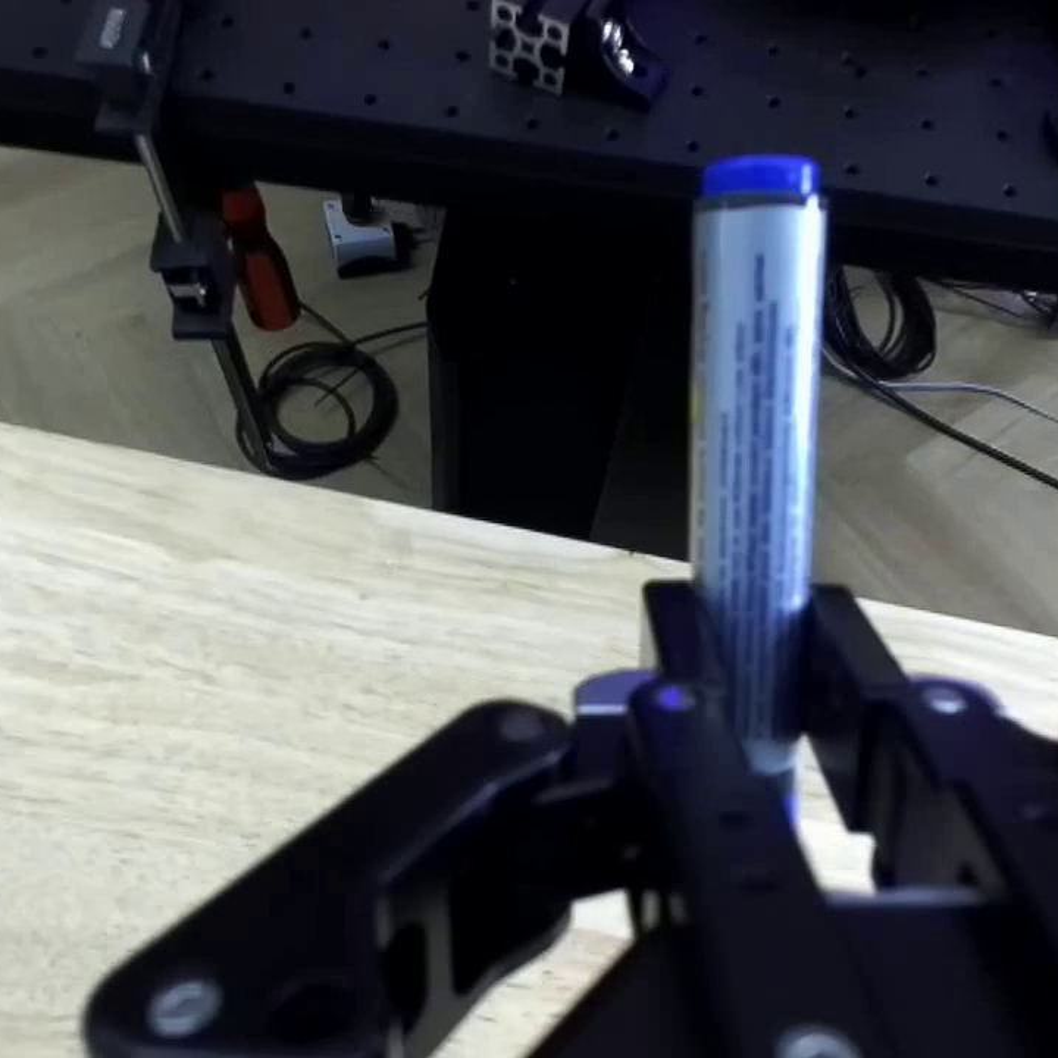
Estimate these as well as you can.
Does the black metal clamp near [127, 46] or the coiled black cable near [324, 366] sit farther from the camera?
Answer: the coiled black cable
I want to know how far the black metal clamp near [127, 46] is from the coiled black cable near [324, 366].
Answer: 83.2 cm
